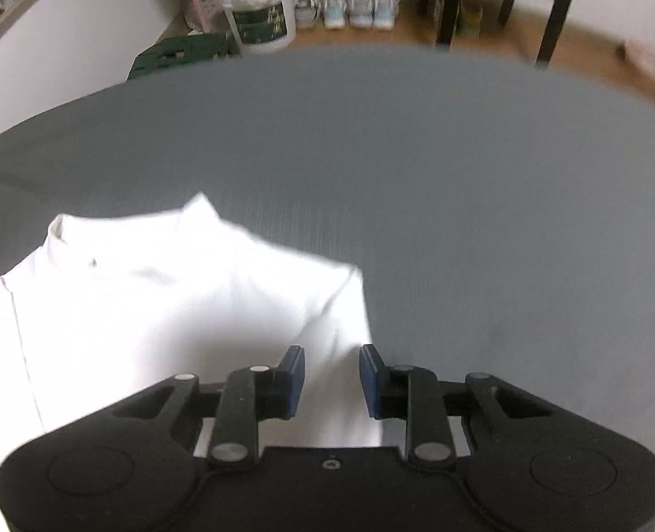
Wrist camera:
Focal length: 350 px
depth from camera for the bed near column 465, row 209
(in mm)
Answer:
195 millimetres
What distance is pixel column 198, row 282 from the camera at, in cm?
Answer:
17.7 centimetres
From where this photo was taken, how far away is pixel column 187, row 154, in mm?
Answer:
227 millimetres
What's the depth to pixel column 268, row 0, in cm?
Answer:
80.1 centimetres
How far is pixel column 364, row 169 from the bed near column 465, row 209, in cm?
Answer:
6.7 centimetres
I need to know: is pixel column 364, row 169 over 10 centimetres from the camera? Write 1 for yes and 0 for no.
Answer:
1
